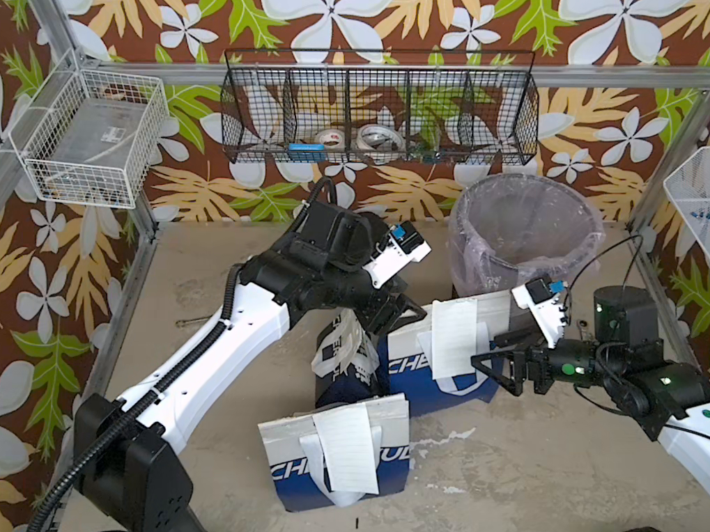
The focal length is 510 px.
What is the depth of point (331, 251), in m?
0.623
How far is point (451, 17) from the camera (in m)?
0.890
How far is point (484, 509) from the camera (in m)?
0.836
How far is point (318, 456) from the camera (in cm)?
69.2
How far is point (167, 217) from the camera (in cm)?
126.3
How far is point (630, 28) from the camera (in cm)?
90.6
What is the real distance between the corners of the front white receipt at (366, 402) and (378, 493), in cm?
12.7
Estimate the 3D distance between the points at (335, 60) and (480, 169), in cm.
40.6
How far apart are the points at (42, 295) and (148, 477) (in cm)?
59.9
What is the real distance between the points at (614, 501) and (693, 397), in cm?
39.2
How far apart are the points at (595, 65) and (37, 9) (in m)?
0.982
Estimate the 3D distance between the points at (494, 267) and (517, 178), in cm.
22.1
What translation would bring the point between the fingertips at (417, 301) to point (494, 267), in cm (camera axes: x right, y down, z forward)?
12.7, -5.2, 5.1
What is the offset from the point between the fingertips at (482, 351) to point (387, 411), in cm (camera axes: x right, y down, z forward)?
-14.1, 6.9, -6.6
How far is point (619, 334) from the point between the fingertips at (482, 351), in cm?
19.6
